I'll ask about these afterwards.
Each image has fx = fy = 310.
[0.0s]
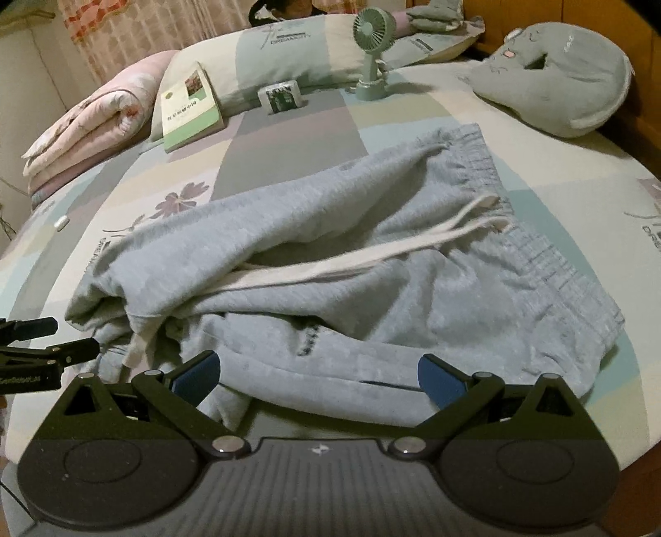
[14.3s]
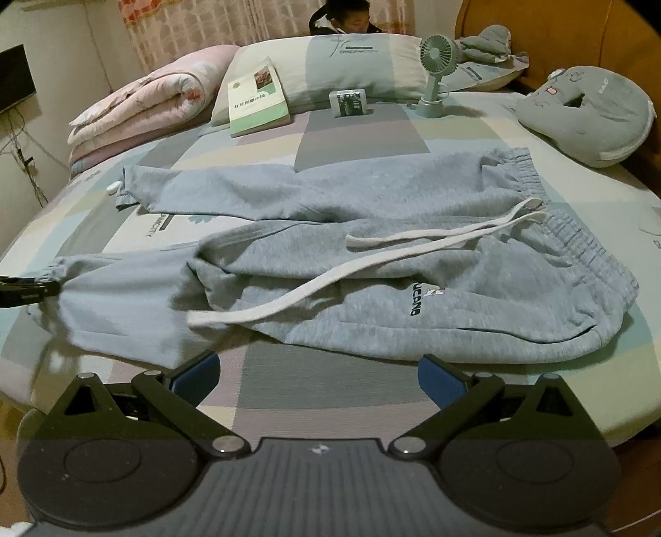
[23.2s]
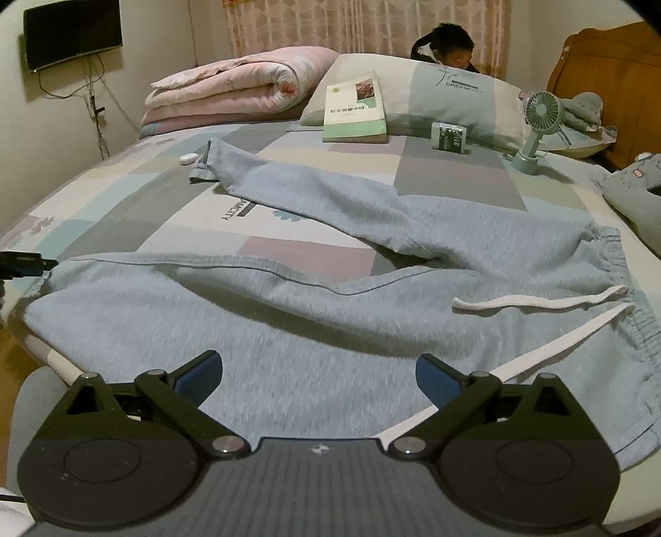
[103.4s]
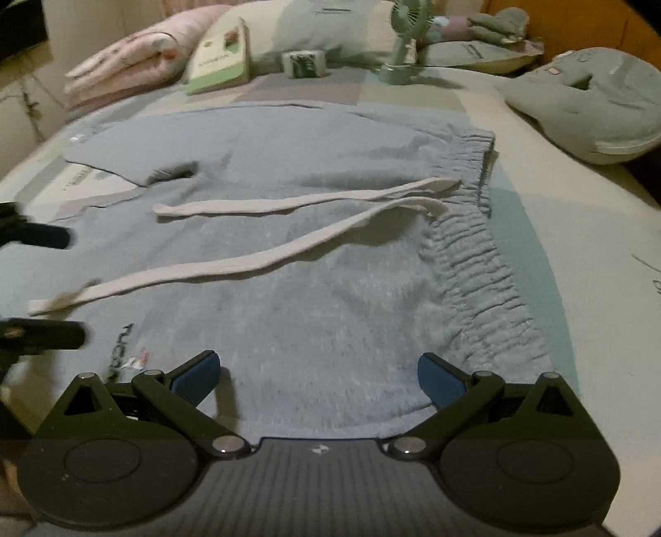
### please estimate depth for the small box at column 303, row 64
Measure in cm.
53 cm

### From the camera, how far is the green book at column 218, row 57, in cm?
61 cm

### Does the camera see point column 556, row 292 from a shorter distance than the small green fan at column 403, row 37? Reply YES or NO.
YES

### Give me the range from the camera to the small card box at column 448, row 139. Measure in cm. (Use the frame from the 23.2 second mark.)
62 cm

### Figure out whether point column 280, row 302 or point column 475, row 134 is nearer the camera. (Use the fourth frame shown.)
point column 280, row 302

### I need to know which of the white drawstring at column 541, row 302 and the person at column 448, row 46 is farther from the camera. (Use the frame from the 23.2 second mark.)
the person

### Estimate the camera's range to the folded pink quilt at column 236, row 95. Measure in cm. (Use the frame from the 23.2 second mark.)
98 cm

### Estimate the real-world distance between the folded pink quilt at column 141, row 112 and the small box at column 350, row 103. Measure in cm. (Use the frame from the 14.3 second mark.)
85 cm

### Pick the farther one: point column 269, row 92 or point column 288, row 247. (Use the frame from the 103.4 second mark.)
point column 269, row 92

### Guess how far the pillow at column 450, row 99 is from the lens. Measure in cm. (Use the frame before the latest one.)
66 cm

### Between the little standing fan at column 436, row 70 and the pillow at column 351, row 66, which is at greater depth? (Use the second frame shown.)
the pillow

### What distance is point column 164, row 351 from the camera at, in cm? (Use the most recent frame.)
16 cm

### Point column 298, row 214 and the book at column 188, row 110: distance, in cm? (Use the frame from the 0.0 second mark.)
67 cm

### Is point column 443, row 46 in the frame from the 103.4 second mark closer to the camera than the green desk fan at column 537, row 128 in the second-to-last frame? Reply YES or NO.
NO

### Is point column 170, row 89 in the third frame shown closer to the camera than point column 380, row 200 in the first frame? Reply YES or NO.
NO

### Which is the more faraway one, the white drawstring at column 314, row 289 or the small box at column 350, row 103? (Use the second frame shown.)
the small box

